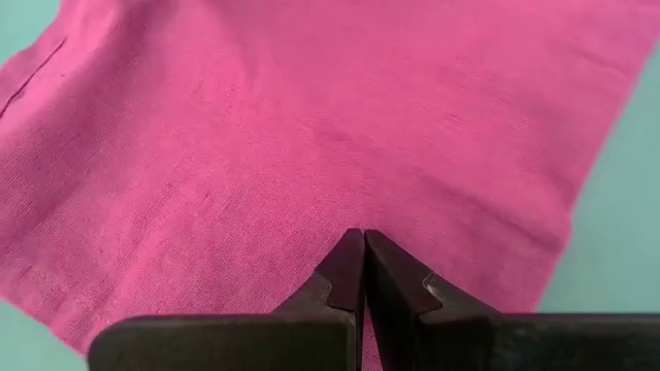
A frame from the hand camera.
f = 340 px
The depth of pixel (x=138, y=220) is 14 centimetres.
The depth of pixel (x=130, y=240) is 14 centimetres.
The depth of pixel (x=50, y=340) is 13 centimetres.
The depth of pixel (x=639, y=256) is 11 centimetres.
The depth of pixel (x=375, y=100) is 14 centimetres.
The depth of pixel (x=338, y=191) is 13 centimetres.
